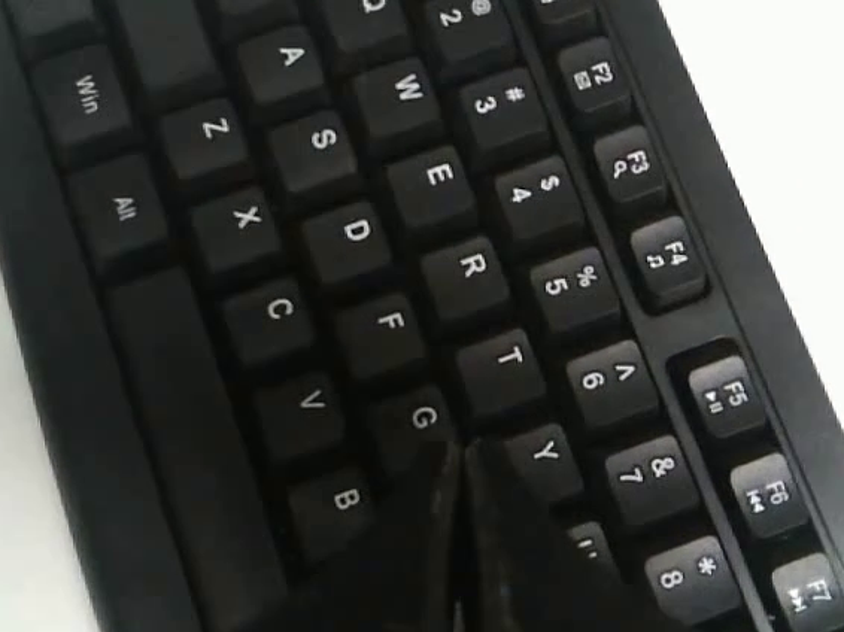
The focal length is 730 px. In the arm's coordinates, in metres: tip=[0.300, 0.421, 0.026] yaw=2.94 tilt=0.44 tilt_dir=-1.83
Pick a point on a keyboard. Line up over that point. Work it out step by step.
Keyboard: pixel (351, 225)
Spot straight below the gripper: (456, 518)
Gap right in the picture ≈ -0.021 m
Gap up in the picture ≈ 0.055 m
Picture right, in the arm's axes = (cos(yaw), sin(yaw)) = (cos(2.94), sin(2.94)) = (-0.980, 0.200)
Picture up, in the arm's axes = (-sin(yaw), cos(yaw)) = (-0.200, -0.980)
Move = gap right * picture right + gap up * picture up = -0.021 * (-0.980, 0.200) + 0.055 * (-0.200, -0.980) = (0.010, -0.058) m
New position = tip + move = (0.300, 0.421) + (0.010, -0.058) = (0.310, 0.363) m
Length of the move = sqrt(0.010^2 + (-0.058)^2) = 0.059 m
Lined up to begin with (within 0.02 m)? 0.059 >= 0.02, so no
